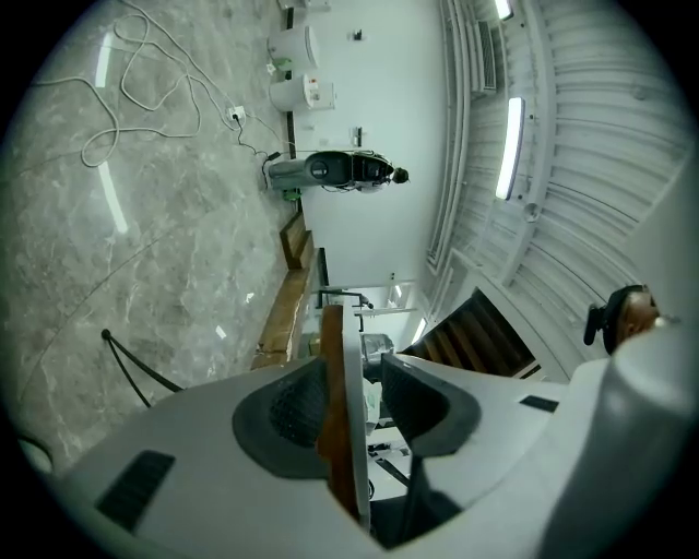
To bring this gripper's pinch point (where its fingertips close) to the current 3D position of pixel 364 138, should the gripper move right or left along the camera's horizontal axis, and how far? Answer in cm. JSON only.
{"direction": "right", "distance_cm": 18.0}

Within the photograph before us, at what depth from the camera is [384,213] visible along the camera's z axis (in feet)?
9.029

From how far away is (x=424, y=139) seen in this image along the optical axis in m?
2.047

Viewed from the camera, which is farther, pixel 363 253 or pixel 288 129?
pixel 363 253

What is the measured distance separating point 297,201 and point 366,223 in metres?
1.233

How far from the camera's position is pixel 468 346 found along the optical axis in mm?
2013

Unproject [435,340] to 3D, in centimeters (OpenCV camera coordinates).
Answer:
(143.0, 108.1, 254.7)

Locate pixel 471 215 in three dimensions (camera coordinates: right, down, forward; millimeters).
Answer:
(1994, -1030, 2304)

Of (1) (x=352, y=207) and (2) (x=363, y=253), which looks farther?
(2) (x=363, y=253)

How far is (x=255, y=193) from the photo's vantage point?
4.020ft

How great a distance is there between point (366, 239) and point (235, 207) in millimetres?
2334

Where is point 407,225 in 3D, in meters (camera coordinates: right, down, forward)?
(1.045, -0.965, 2.901)

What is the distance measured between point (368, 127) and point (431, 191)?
1.500 meters

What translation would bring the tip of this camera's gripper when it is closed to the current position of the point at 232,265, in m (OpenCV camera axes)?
(-0.803, -0.129, 0.844)

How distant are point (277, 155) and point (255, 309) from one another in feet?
4.947

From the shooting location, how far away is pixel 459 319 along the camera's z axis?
2359 millimetres

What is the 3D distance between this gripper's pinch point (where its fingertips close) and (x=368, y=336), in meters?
2.379

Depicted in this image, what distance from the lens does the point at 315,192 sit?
97.19 inches

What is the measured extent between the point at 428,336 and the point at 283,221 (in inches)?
115.20

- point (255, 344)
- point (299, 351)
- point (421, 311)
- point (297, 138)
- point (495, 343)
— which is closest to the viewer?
point (255, 344)

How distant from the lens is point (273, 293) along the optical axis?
1.592m

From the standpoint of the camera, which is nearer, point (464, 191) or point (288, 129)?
point (288, 129)

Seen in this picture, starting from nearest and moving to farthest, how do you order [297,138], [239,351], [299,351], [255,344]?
1. [239,351]
2. [255,344]
3. [299,351]
4. [297,138]

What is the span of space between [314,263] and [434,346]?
2.401 meters

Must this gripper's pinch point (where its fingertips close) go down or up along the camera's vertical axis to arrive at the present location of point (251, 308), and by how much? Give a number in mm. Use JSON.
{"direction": "down", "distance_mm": 193}

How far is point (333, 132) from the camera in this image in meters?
1.968

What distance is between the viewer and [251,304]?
46.17 inches
